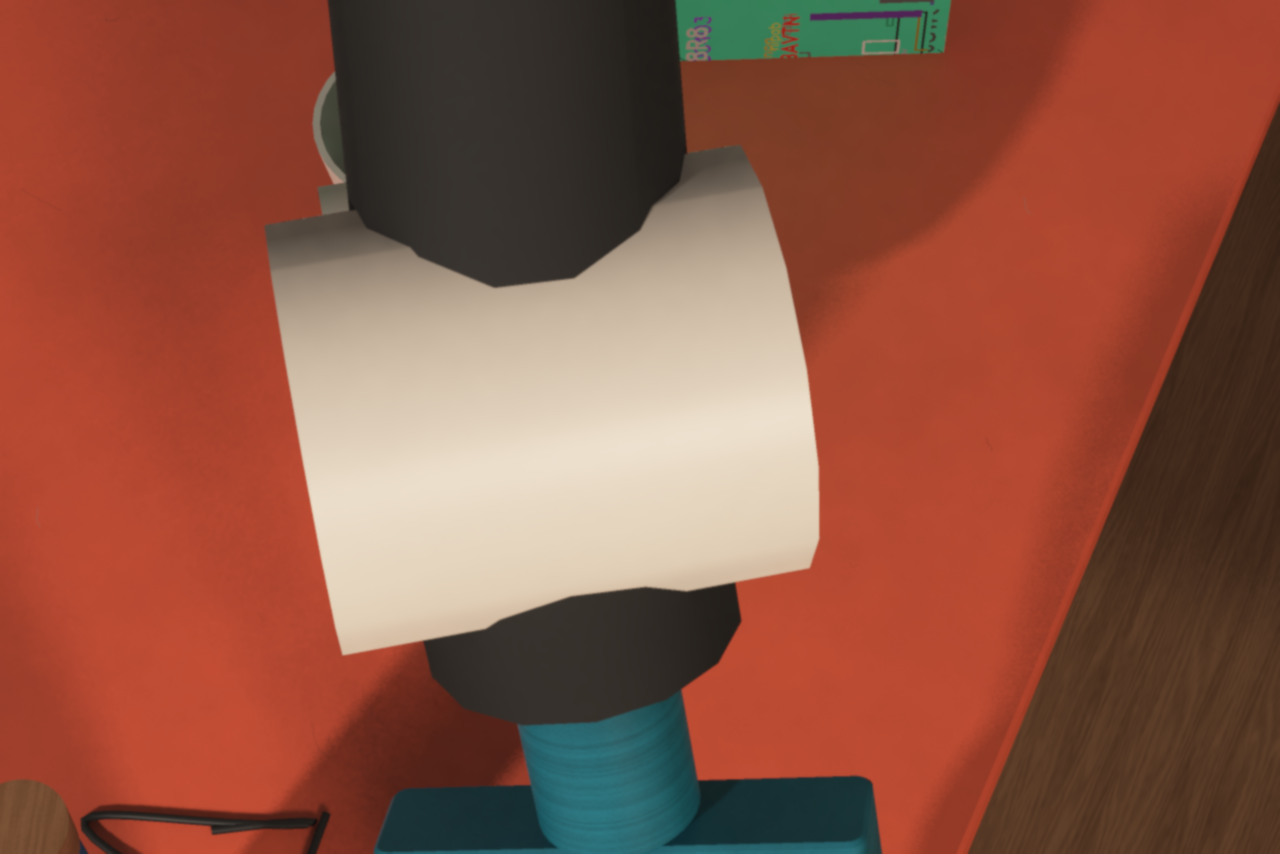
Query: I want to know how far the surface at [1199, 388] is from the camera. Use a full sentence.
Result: The camera sees the surface at [1199, 388] at a depth of 188.3 cm.
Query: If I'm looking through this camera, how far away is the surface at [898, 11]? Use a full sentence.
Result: The z-distance from the camera to the surface at [898, 11] is 118.2 cm.
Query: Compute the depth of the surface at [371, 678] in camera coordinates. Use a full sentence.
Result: The surface at [371, 678] appears at a camera distance of 104.0 cm.
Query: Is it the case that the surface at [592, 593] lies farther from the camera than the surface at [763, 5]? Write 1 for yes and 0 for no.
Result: 0
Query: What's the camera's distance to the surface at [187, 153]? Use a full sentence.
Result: Along the camera's viewing axis, the surface at [187, 153] is 118.0 cm out.
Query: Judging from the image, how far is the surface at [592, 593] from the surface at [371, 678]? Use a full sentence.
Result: A straight line from the surface at [592, 593] to the surface at [371, 678] would be 42.3 cm long.
